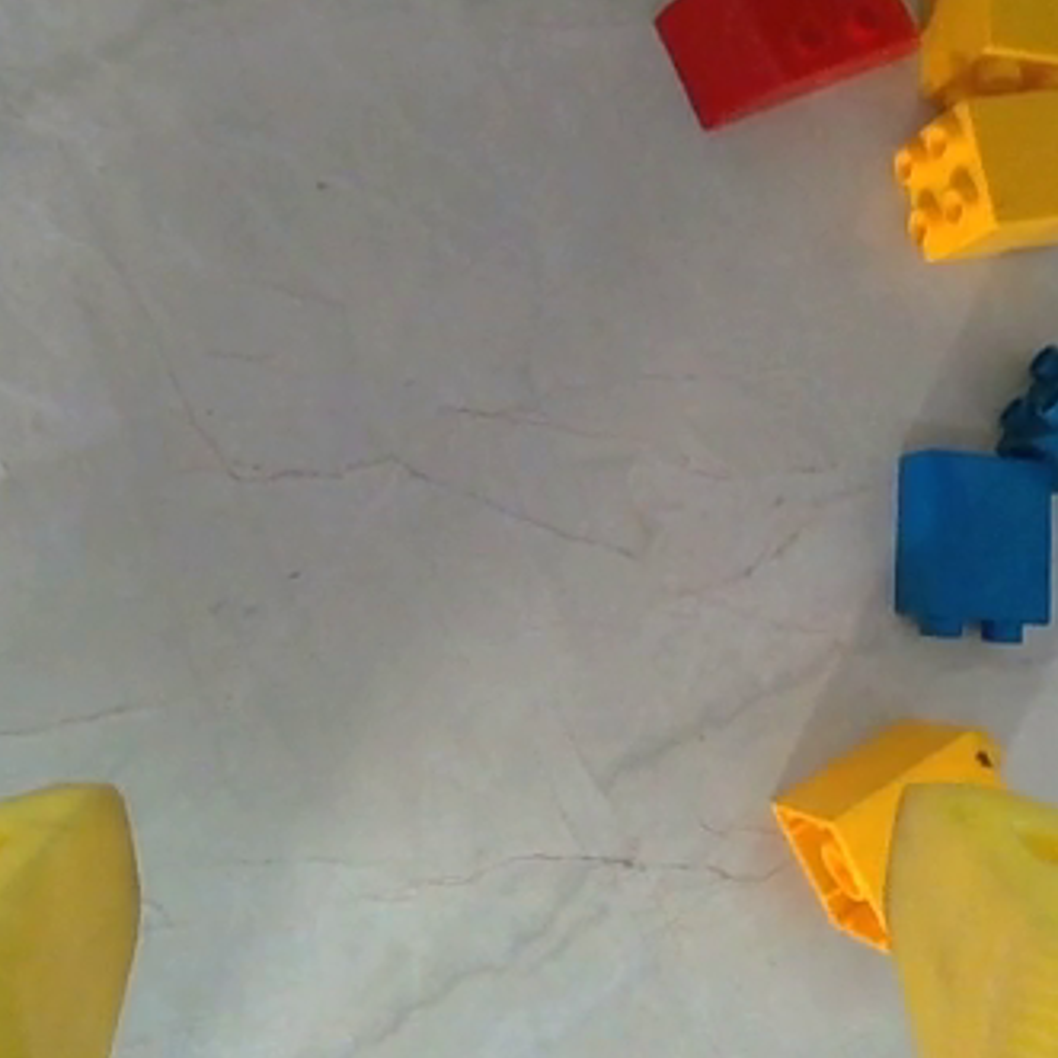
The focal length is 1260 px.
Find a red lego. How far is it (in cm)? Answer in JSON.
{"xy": [800, 20], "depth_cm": 30.0}
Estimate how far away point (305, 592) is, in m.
0.273
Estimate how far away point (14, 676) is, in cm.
25.9
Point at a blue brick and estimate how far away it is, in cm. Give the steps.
Location: (973, 509)
Edge pixels: (973, 455), (973, 624)
Size in pixels = 624 - 455 = 169 px
Physical size ~ 3.9 cm
Depth = focal length * physical size / size in pixels = 1260 * 3.9 / 169 = 29.1 cm
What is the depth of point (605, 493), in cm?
29.0
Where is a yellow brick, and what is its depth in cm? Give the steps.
Location: (835, 819)
Edge pixels: (818, 892), (934, 724)
Size in pixels = sqrt((934 - 818)**2 + (892 - 724)**2) = 204 px
Physical size ~ 4.5 cm
Depth = focal length * physical size / size in pixels = 1260 * 4.5 / 204 = 27.8 cm
